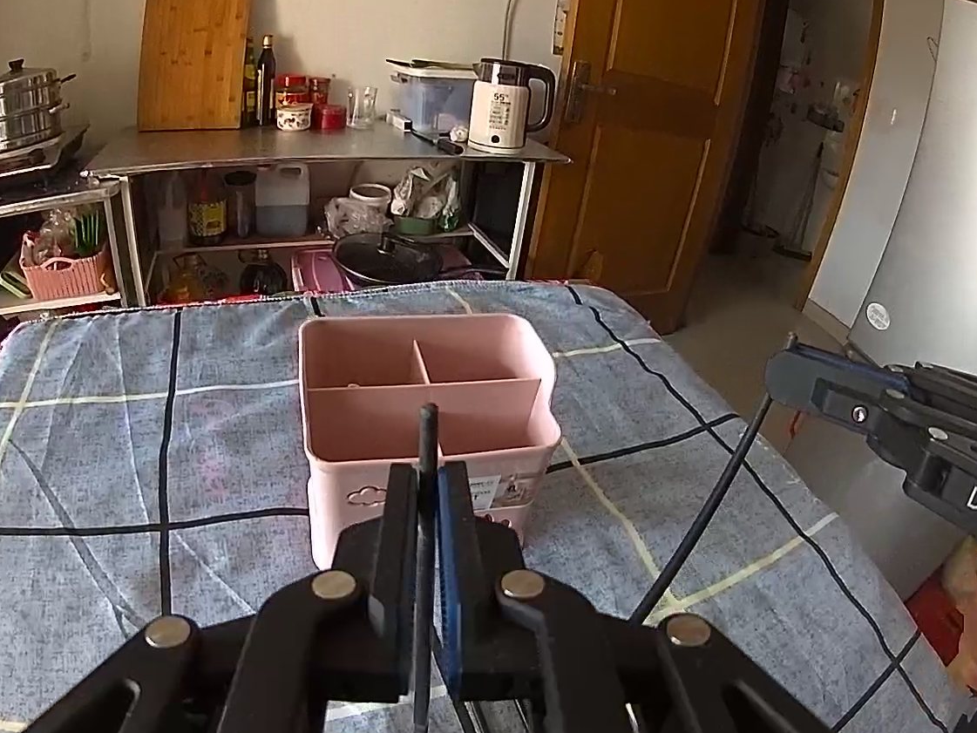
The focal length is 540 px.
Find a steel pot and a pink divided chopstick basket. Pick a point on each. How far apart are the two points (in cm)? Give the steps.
Steel pot: pixel (22, 108), depth: about 92.1 cm
Pink divided chopstick basket: pixel (472, 367), depth: about 36.6 cm
Gap across the image: about 113.9 cm
Depth gap = 92.1 - 36.6 = 55.5 cm
Total distance = sqrt(gap across the image^2 + depth gap^2) = sqrt(113.9^2 + 55.5^2) = 126.7 cm
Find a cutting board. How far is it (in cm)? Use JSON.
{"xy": [196, 25], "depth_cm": 120.7}
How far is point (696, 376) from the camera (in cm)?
55.7
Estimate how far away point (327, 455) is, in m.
0.318
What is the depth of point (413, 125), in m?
1.456
